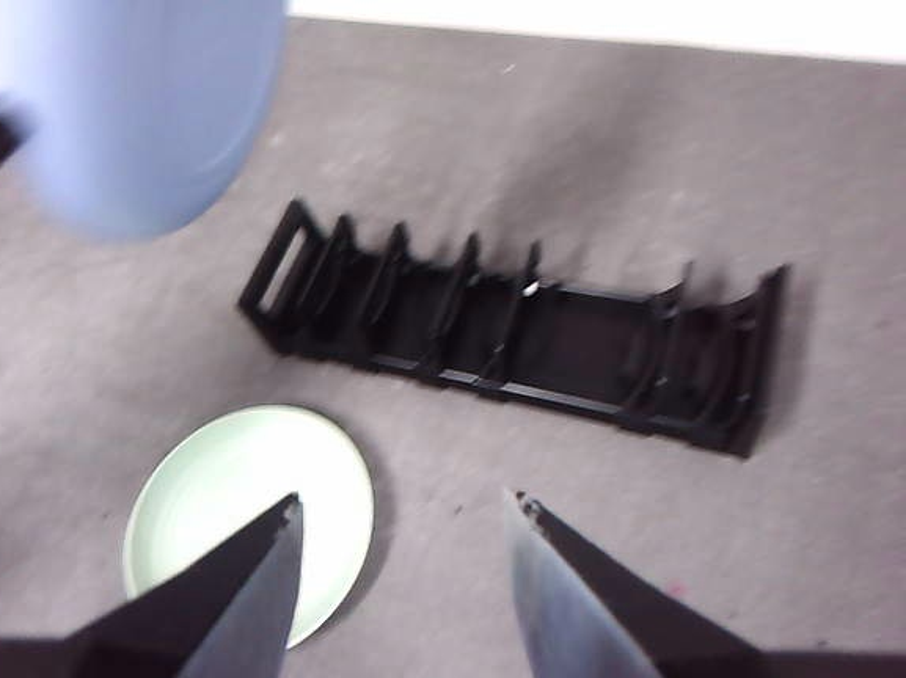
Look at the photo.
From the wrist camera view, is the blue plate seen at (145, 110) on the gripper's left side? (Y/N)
Y.
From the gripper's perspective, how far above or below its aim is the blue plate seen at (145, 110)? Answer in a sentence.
The up/down move of the end effector in its own frame that lines it up with the blue plate seen at (145, 110) is 69 mm up.
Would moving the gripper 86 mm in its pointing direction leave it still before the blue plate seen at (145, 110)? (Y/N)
Y.
